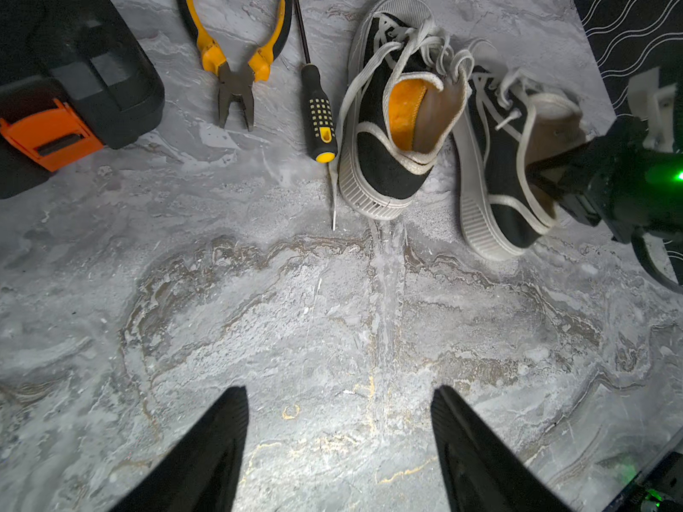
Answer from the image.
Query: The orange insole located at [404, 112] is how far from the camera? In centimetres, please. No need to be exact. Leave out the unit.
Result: 29
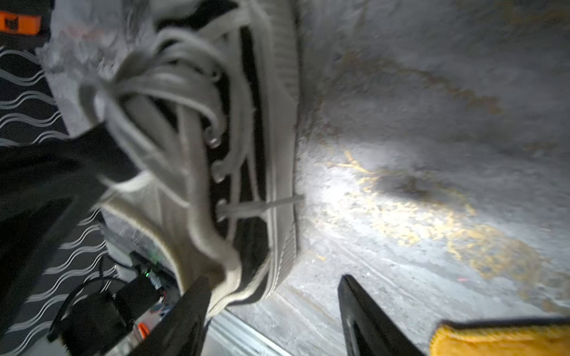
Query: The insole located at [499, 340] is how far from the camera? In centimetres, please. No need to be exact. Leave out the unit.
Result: 11
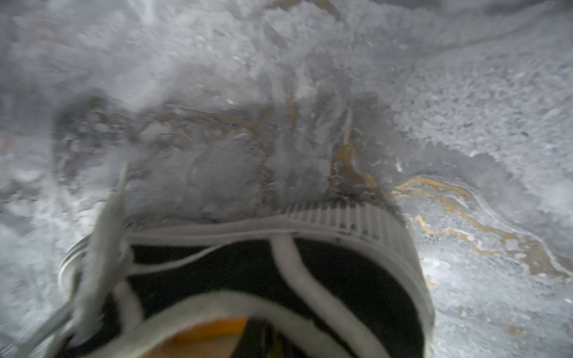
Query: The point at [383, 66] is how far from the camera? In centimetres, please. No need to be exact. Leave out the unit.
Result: 10
